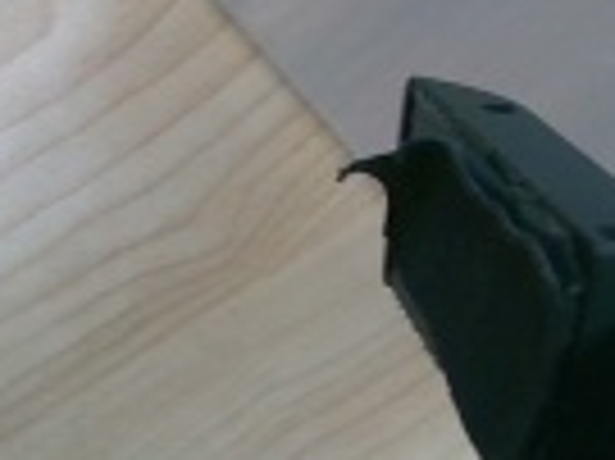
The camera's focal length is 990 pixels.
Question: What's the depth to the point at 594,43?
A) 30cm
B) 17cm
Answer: B

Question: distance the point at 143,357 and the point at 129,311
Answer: 1cm

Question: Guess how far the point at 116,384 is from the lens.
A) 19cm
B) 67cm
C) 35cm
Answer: A

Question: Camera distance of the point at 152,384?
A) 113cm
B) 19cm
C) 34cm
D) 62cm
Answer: B

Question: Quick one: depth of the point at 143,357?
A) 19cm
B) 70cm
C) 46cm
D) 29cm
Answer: A

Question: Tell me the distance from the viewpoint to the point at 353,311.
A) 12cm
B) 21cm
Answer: B

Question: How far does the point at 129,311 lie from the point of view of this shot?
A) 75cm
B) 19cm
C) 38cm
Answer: B

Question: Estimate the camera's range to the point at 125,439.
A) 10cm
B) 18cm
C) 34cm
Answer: B

